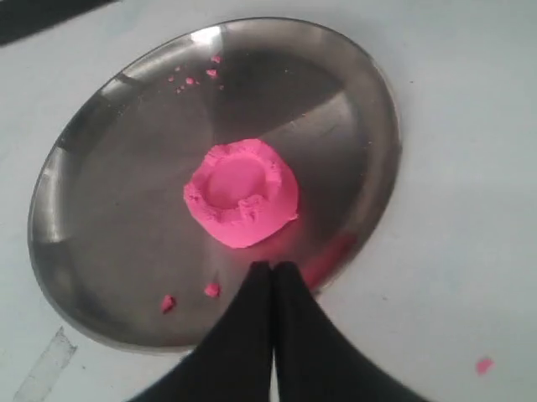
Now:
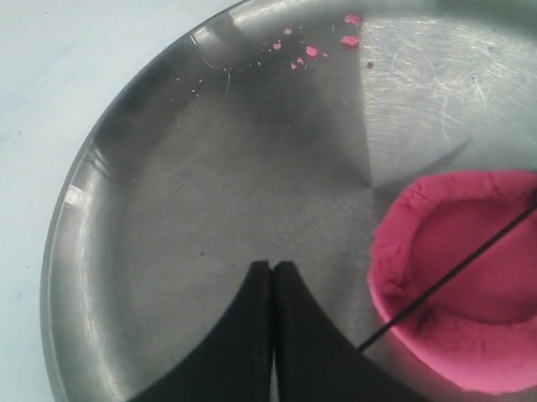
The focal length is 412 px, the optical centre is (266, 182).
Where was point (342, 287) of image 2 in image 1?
[180, 209]
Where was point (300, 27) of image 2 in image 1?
[185, 67]
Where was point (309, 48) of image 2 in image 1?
[187, 80]
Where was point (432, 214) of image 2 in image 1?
[216, 165]
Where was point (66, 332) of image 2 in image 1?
[37, 241]
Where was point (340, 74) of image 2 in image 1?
[203, 94]
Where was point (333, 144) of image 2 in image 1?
[191, 136]
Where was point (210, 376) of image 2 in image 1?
on the gripper
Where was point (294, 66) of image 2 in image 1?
[178, 91]
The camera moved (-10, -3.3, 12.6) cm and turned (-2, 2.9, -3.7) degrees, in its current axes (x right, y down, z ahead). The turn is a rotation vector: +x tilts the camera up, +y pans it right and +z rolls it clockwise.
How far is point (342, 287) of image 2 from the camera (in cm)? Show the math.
In image 1: (180, 209)
Lens distortion: small
Corrected for the turn = (180, 209) rotated by (2, -2.9, 3.7) degrees = (157, 188)
Parallax in x = 157 - 342 = -185 px
Pixels from centre = 157 - 266 = -109 px
Depth = (focal length · move right - pixels from centre · move ahead) / parallax = (412 · (-10) - (-109) · 12.6) / (-185) = (-4120 - (-1373.4)) / (-185) = -2746.6 / (-185) = 14.8 cm
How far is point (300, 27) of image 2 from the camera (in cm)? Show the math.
In image 1: (185, 67)
Lens distortion: small
Corrected for the turn = (185, 67) rotated by (2, -2.9, 3.7) degrees = (170, 44)
Parallax in x = 170 - 300 = -130 px
Pixels from centre = 170 - 266 = -96 px
Depth = (focal length · move right - pixels from centre · move ahead) / parallax = (412 · (-10) - (-96) · 12.6) / (-130) = (-4120 - (-1209.6)) / (-130) = -2910.4 / (-130) = 22.4 cm
